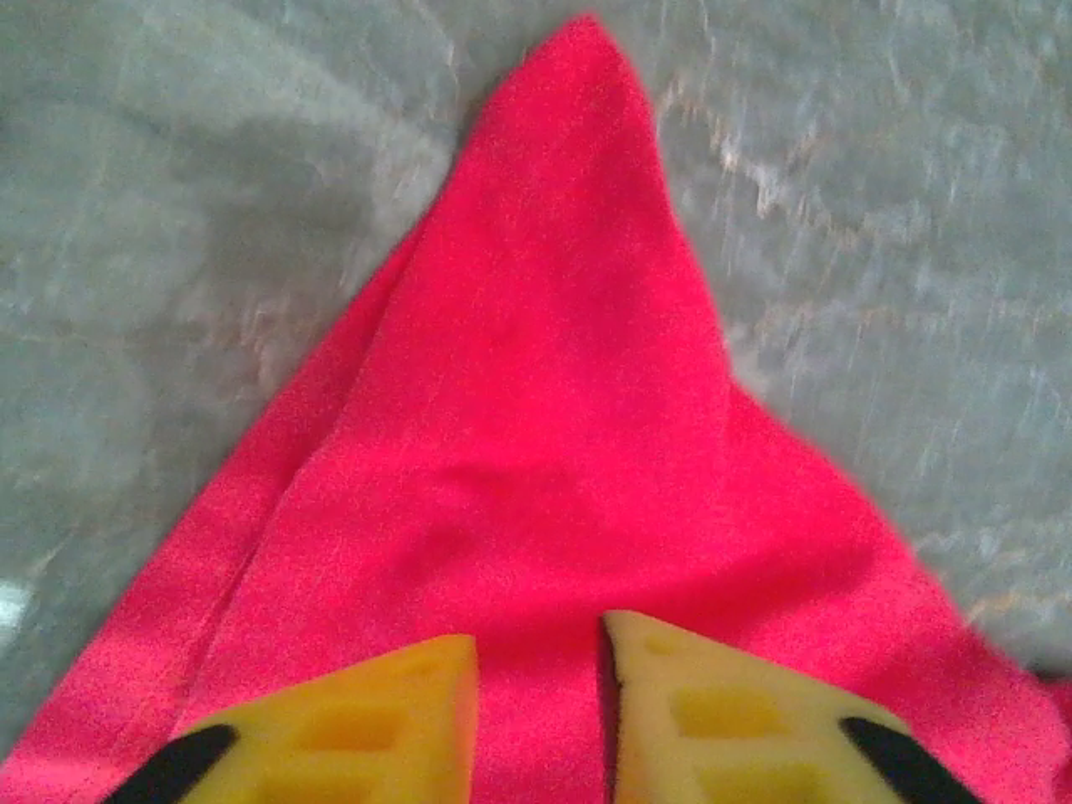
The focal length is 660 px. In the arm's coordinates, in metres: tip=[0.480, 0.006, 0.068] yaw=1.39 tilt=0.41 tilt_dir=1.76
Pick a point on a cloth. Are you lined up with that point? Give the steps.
Cloth: at (536, 419)
Going straight down, the gripper lands at: (449, 506)
Gap right in the image: about 0.020 m
Gap up in the image: about 0.017 m
Image right, in the arm's axes = (cos(yaw), sin(yaw)) = (cos(1.39), sin(1.39)) = (0.180, 0.984)
Image up, in the arm's axes = (-sin(yaw), cos(yaw)) = (-0.984, 0.180)
Move = gap right * image right + gap up * image up = 0.020 * (0.180, 0.984) + 0.017 * (-0.984, 0.180) = (-0.013, 0.023) m
New position = tip + move = (0.480, 0.006) + (-0.013, 0.023) = (0.467, 0.029) m
Distance to move = sqrt((-0.013)^2 + 0.023^2) = 0.026 m
Lined up (within 0.02 m)? 0.026 >= 0.02, so no
